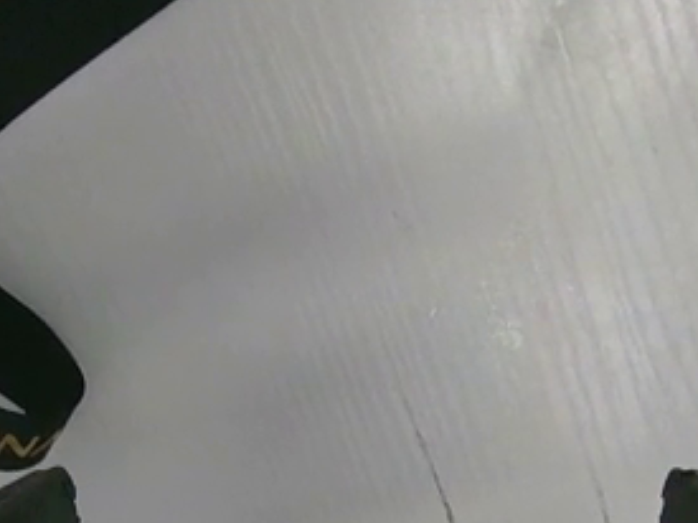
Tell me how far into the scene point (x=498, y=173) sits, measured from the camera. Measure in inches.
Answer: 9.8 inches.
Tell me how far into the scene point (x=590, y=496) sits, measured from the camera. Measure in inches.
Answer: 10.6 inches.
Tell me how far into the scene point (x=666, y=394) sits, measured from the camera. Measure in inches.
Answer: 10.3 inches.
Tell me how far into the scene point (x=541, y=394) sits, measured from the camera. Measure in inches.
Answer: 10.3 inches.
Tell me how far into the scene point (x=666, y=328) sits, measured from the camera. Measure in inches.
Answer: 10.1 inches.
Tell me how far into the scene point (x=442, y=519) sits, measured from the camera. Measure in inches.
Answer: 10.7 inches.
